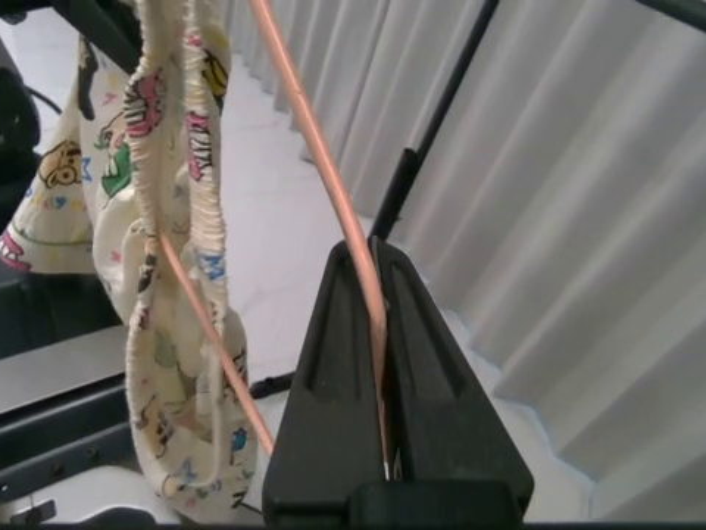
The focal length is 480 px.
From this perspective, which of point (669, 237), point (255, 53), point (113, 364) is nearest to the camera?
point (113, 364)

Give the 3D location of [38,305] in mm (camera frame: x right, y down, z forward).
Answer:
(-287, 37, 416)

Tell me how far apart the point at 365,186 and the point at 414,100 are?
1.347 feet

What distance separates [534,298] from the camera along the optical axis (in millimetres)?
1449

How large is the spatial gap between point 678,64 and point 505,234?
0.620 metres

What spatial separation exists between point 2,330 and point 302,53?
2.096 meters

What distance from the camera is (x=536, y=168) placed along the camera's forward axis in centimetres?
137.7

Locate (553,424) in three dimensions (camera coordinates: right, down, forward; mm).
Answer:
(602, 480, 1457)

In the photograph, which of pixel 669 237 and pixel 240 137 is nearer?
pixel 669 237

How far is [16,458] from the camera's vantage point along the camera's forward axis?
0.344 meters

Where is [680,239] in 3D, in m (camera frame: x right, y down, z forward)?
(0.746, -0.059, 1.117)

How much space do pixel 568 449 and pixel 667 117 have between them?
3.015ft

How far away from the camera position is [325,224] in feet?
6.316

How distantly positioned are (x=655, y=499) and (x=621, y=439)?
0.155 meters

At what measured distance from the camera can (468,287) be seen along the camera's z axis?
1677 millimetres

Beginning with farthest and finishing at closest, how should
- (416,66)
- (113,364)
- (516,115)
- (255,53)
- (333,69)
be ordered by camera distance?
(255,53) → (333,69) → (416,66) → (516,115) → (113,364)

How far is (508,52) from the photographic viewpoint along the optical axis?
136.7 centimetres

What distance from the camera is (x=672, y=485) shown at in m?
1.141

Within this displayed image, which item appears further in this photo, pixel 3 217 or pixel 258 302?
pixel 258 302

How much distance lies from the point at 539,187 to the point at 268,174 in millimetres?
1140

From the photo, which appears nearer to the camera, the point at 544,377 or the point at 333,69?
the point at 544,377

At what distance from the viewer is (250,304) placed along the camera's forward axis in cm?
151.0

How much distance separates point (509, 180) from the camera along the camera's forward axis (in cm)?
143.4
